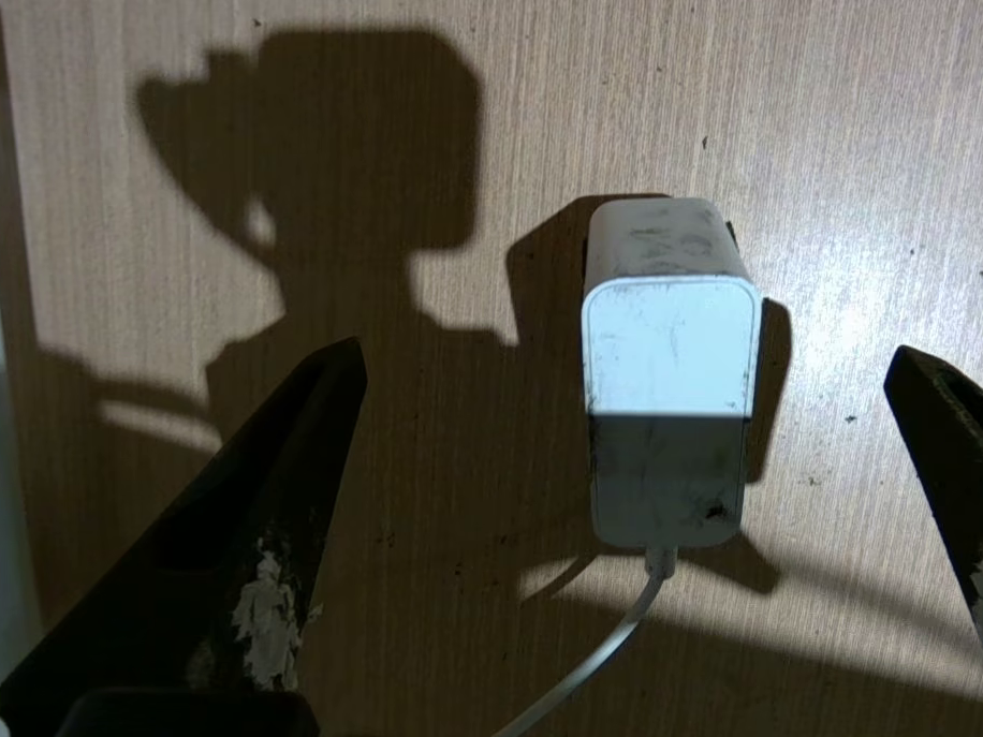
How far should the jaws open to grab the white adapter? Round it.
around 3 centimetres
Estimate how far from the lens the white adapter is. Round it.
around 11 centimetres
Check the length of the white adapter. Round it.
around 6 centimetres
